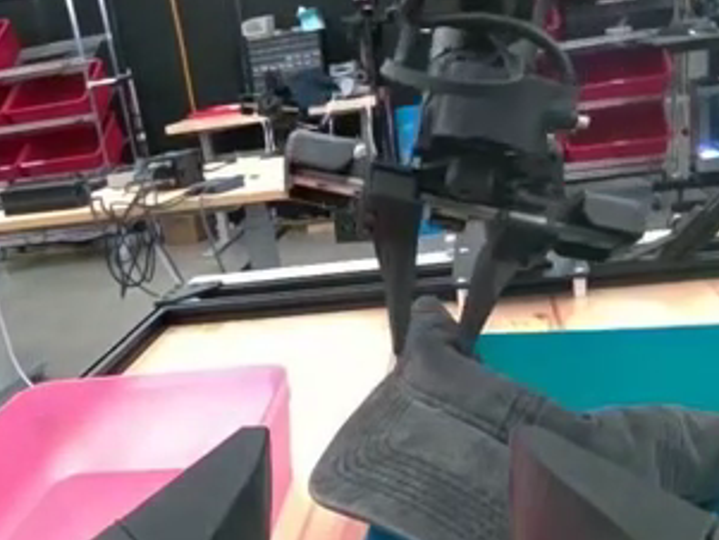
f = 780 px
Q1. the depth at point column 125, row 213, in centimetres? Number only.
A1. 222

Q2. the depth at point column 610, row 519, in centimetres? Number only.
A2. 8

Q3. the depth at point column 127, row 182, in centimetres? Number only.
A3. 240

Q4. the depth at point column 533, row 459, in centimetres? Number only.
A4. 9

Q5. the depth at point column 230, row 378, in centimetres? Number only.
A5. 50

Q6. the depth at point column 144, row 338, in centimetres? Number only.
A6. 77

